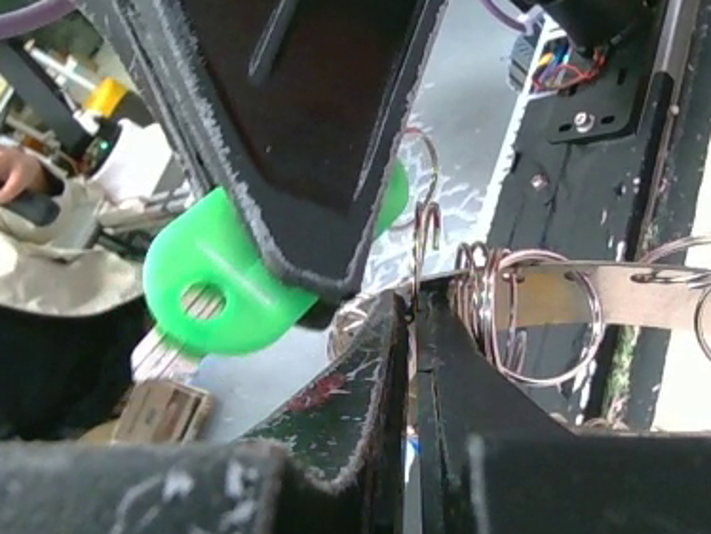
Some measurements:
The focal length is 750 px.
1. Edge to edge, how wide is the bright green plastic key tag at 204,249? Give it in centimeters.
2.1 centimeters
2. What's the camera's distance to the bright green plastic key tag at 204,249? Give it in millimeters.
102 millimeters
